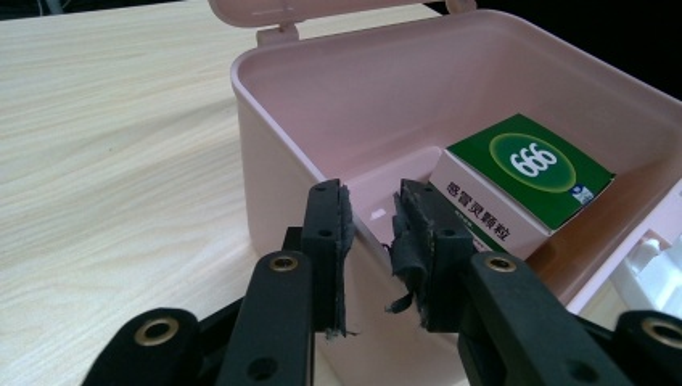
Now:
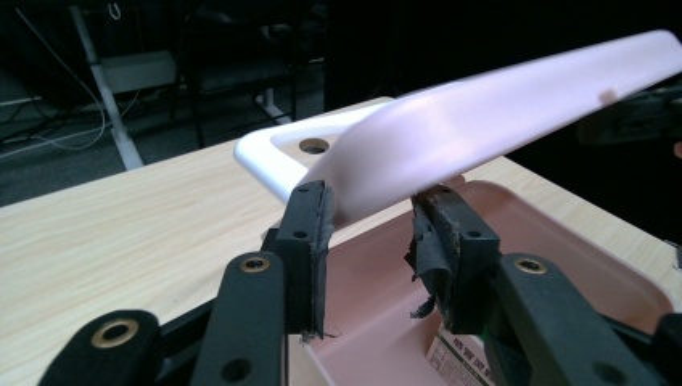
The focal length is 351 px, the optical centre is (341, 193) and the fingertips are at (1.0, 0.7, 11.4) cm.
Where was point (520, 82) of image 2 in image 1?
out of view
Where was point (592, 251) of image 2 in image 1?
[619, 83]
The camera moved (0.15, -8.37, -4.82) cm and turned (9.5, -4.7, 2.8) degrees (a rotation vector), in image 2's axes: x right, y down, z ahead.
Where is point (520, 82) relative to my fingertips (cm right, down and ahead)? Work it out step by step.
Same point in image 1: out of view, so can't triangulate
Depth ≈ 11.9 cm
Right of the camera = (x − centre x) × depth / focal length = (520 − 341) × 11.9 / 351 = 6.1 cm
Down from the camera = (y − centre y) × depth / focal length = (82 − 193) × 11.9 / 351 = -3.8 cm
Offset = (right, down, depth) − fingertips = (6.1, -3.8, 11.9) − (1.0, 0.7, 11.4) = (5.1, -4.5, 0.5) cm
Is that point where the fingertips would close? no
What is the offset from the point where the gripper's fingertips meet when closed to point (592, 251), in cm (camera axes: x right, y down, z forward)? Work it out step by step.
Same point in image 1: (619, 83)
Lens distortion: small
Corrected for the turn = (619, 83) rotated by (-9.5, 4.7, -2.8) degrees = (651, 125)
Parallax in y = 125 − 251 = -126 px
Pixels from centre = 125 − 193 = -68 px
Depth = (focal length × move down − pixels from centre × move ahead) / parallax = (351 × (-8.37) − (-68) × (-4.82)) / (-126) = (-2937.87 − 327.76) / (-126) = -3265.63 / (-126) = 25.9 cm
Right of the camera ≈ 18.8 cm
Down from the camera ≈ 4.4 cm
Offset = (right, down, depth) − fingertips = (18.8, 4.4, 25.9) − (1.0, 0.7, 11.4) = (17.8, 3.7, 14.5) cm
Is that point where the fingertips would close? no
